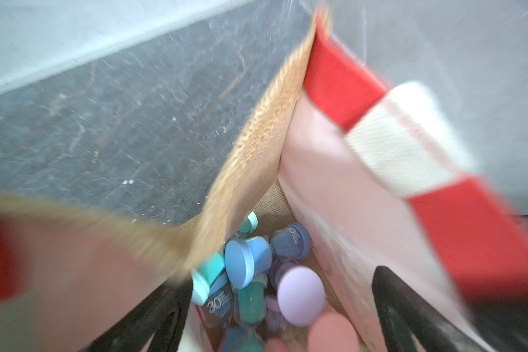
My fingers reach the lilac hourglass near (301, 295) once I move 17 mm right, 86 mm down and 48 mm forward.
